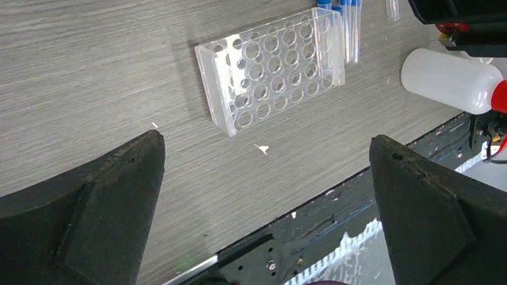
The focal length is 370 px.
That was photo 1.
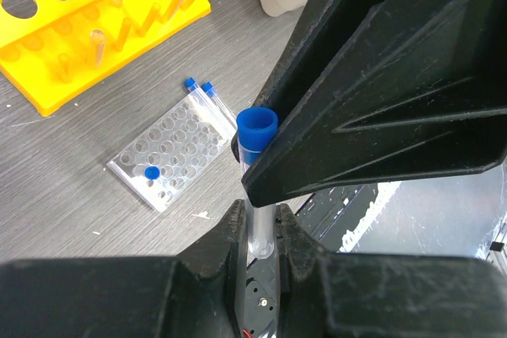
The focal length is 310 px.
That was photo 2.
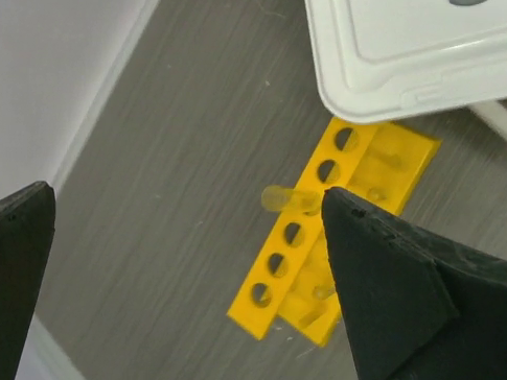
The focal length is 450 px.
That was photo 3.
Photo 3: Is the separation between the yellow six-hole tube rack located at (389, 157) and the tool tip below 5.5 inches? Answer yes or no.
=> No
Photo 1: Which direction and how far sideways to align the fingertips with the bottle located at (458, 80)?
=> 8.4 inches right
